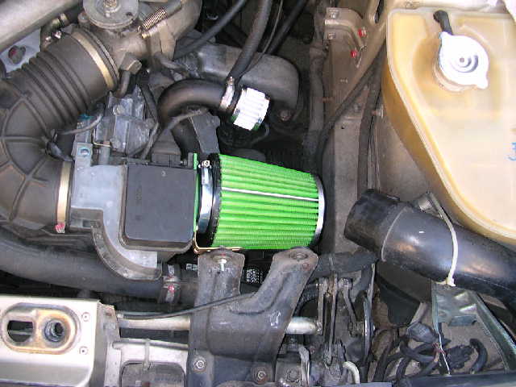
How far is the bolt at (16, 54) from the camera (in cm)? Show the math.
Opposite edges: (16, 45), (16, 64)
Physical span ≈ 2.9 cm
Apparent span = 64 - 45 = 19 px
Focal length ≈ 550 px
Distance = focal length × physical span / apparent span = 550 × 2.9 / 19 = 83.9 cm
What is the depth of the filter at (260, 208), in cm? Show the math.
Opposite edges: (197, 203), (324, 203)
Physical span ≈ 17.8 cm
Apparent span = 324 - 197 = 127 px
Distance = focal length × physical span / apparent span = 550 × 17.8 / 127 = 77.1 cm
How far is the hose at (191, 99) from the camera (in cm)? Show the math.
Opposite edges: (157, 106), (224, 88)
Physical span ≈ 10.1 cm
Apparent span = √((224 - 157)² + (106 - 88)²) = 69 px
Distance = focal length × physical span / apparent span = 550 × 10.1 / 69 = 80.5 cm
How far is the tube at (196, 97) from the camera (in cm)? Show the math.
Opposite edges: (157, 105), (224, 88)
Physical span ≈ 10.1 cm
Apparent span = √((224 - 157)² + (105 - 88)²) = 69 px
Distance = focal length × physical span / apparent span = 550 × 10.1 / 69 = 80.5 cm
